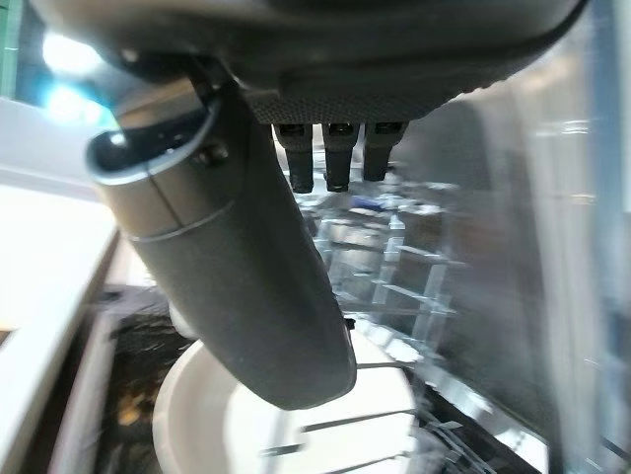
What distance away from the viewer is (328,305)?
0.080 meters

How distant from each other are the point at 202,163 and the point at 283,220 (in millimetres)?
20

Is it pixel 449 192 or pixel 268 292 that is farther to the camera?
pixel 449 192

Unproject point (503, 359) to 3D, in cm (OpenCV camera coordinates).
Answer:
(19.9, 11.9, 31.4)

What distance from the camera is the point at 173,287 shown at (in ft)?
0.208

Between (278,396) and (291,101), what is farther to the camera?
(278,396)

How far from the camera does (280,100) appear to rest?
0.200 feet

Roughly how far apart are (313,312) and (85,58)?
0.063 metres

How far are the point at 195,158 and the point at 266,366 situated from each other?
0.179 ft

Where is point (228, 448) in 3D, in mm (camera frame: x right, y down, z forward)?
(-79, 183, 270)

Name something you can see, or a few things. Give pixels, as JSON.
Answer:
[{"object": "white plate", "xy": [227, 426]}]

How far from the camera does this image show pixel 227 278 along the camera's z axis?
0.199 ft

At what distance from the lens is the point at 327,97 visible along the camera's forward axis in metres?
0.060

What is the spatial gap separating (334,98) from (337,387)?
80 mm

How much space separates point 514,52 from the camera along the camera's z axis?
4.7 cm

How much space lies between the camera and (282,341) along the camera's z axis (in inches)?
2.89

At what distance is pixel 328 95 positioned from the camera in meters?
0.060

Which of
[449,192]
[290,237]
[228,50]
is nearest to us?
[228,50]
